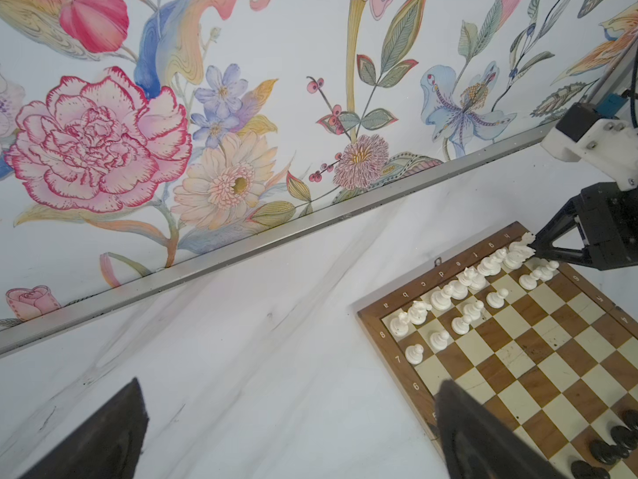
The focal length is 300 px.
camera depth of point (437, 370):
29.9 cm
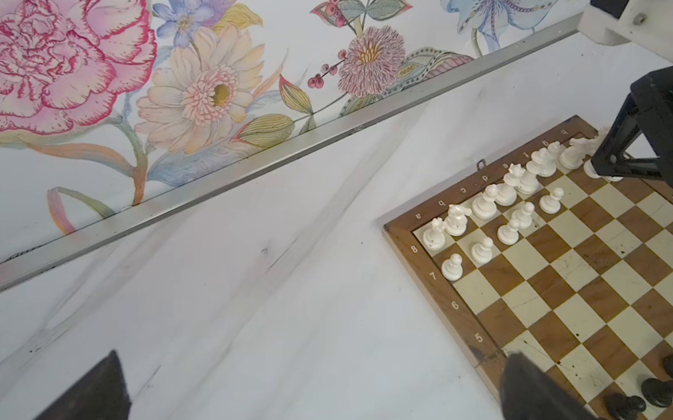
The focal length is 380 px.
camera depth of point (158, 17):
28.7 cm
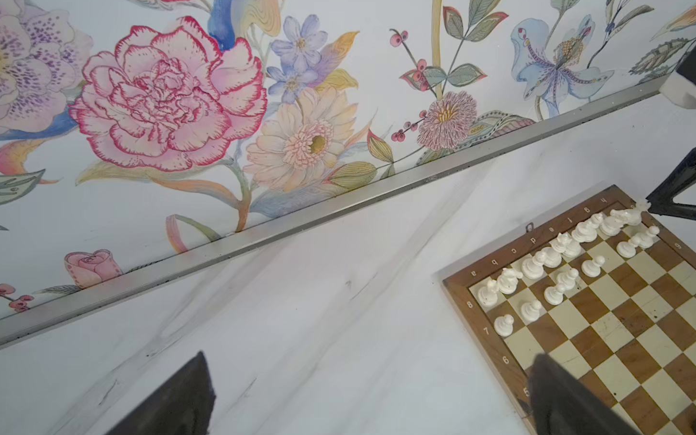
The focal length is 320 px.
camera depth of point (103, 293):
39.6 cm
